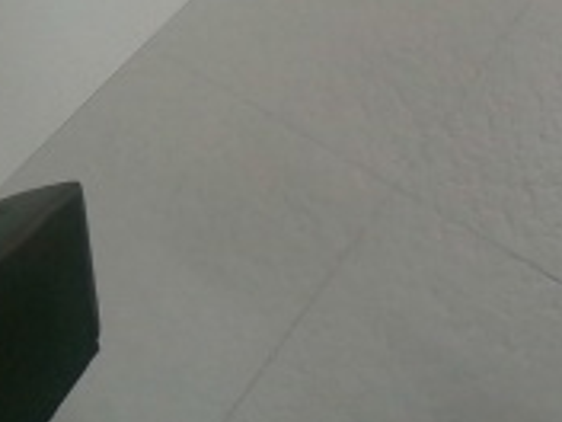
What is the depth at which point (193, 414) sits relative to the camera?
17.6 cm

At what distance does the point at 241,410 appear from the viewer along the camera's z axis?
0.174m

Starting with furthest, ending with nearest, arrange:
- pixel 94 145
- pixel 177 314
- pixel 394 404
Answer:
pixel 94 145 > pixel 177 314 > pixel 394 404

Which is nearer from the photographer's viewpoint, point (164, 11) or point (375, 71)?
point (375, 71)

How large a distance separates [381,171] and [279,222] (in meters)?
0.031

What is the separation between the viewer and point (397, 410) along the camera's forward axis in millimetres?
164

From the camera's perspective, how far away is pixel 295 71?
21.1 cm

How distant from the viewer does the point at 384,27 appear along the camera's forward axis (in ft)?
0.691

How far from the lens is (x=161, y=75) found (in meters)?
0.223

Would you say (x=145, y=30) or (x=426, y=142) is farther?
(x=145, y=30)

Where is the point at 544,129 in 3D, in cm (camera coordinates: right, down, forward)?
(7.3, -2.2, 18.4)

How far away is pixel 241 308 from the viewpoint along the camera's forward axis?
0.185 metres

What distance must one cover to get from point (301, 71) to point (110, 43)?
6.7 cm

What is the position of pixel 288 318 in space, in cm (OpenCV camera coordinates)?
(0.3, 2.7, 18.0)

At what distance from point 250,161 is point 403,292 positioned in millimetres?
59

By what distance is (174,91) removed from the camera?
0.719 feet

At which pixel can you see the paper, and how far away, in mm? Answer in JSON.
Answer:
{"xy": [17, 20], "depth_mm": 247}

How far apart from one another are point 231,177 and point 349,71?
4.7cm
